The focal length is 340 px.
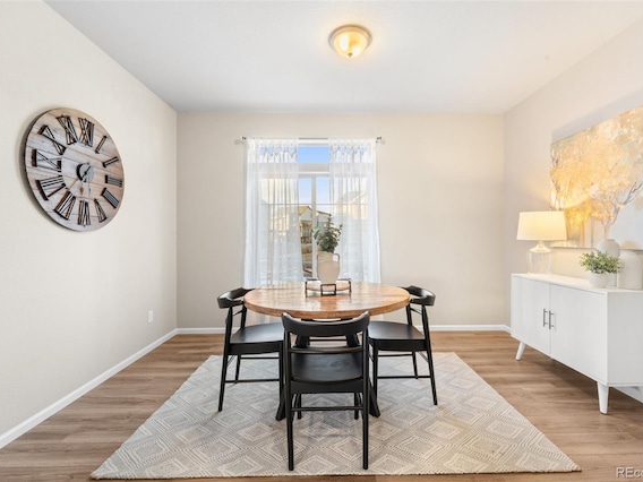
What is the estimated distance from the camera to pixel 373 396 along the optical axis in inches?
86.6

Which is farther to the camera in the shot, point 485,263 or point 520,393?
point 485,263

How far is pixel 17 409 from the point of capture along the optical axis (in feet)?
6.62

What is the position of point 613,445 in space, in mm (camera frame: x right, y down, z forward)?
(1635, 1146, 1854)

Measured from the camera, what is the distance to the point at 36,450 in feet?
6.17

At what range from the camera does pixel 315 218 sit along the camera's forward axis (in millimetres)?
4123

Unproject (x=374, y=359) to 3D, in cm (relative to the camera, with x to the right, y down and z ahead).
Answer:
(35, 79, 224)

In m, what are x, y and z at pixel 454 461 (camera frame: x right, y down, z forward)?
(0.70, 1.15, 1.74)

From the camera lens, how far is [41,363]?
219 centimetres

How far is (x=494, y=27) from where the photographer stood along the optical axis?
2.43m

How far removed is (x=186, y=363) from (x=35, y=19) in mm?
2808

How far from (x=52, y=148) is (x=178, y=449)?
205 centimetres

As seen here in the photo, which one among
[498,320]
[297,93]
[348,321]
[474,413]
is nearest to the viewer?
[348,321]

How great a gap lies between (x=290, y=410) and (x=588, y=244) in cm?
275

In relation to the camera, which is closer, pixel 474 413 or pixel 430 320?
pixel 474 413

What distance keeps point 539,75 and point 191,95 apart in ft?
11.6

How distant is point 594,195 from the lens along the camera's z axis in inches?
106

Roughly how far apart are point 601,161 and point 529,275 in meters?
1.10

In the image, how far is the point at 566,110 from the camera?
3096 millimetres

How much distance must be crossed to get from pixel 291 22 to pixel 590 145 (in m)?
2.59

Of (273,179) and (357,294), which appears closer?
(357,294)

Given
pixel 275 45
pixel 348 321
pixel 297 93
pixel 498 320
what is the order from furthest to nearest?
pixel 498 320 → pixel 297 93 → pixel 275 45 → pixel 348 321

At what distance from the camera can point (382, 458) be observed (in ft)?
5.77
